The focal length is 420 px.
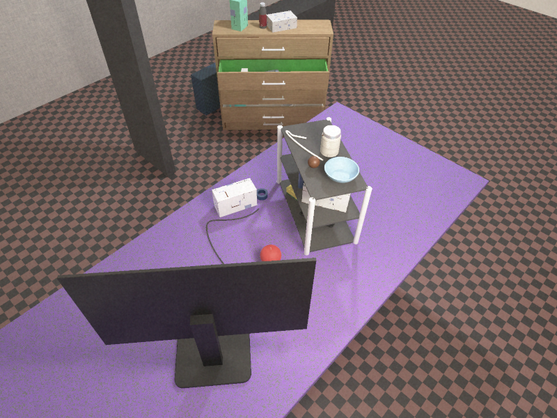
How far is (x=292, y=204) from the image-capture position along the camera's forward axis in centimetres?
164.1

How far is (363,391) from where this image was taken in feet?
6.225

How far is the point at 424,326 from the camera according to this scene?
2110 millimetres

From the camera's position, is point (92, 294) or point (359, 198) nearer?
point (92, 294)

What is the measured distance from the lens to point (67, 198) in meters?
2.654

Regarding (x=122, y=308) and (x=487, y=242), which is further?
(x=487, y=242)

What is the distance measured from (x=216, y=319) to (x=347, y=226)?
0.694 meters

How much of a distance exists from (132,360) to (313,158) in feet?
2.716

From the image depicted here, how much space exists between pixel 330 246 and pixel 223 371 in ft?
1.872

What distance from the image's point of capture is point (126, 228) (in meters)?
2.504

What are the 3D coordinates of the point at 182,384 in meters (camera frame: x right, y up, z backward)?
(-0.271, -0.498, -1.182)

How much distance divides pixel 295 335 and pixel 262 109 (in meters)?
1.898

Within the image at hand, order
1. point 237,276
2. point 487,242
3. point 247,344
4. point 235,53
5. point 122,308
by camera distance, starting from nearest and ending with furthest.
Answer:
point 237,276 < point 122,308 < point 247,344 < point 487,242 < point 235,53

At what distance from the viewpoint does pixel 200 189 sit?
8.932 feet

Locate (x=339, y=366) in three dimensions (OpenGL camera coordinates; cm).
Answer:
(28.8, -74.3, -197.3)

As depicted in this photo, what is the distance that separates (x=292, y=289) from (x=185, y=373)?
47.1 cm

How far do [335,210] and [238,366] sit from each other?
594 mm

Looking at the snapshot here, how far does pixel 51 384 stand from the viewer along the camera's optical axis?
1188 mm

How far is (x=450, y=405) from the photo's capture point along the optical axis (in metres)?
1.864

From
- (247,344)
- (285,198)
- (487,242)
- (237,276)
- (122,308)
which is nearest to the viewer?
(237,276)

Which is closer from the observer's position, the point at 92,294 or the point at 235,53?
the point at 92,294

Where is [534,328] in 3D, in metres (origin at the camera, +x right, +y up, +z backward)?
(1.294, -0.604, -2.108)

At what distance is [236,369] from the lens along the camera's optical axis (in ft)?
3.975
